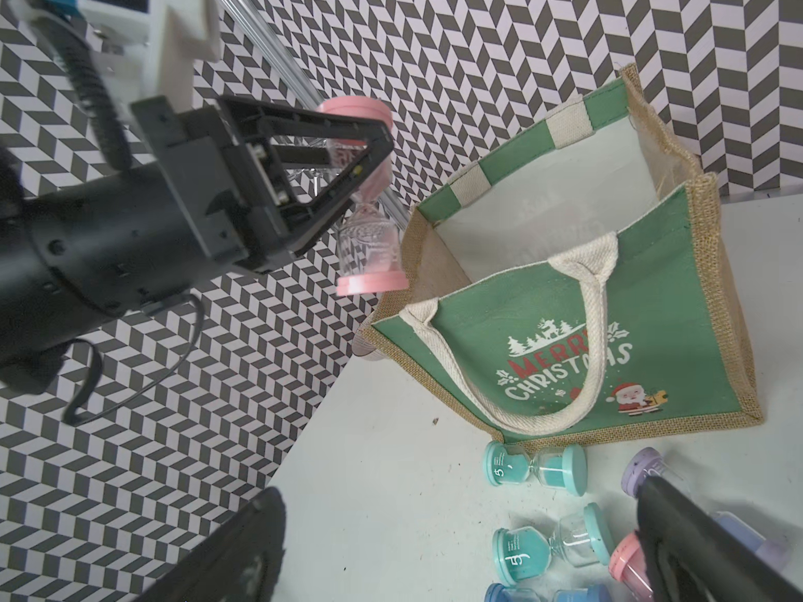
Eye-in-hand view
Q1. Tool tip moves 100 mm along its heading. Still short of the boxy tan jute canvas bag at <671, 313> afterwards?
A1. Yes.

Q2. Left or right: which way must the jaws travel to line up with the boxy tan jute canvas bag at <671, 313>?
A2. right

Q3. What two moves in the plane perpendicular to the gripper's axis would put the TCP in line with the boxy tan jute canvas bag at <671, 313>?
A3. 155 mm to the right and 23 mm down.

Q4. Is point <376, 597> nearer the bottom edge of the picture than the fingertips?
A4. Yes.

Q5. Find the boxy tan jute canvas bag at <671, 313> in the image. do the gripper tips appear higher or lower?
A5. Lower.

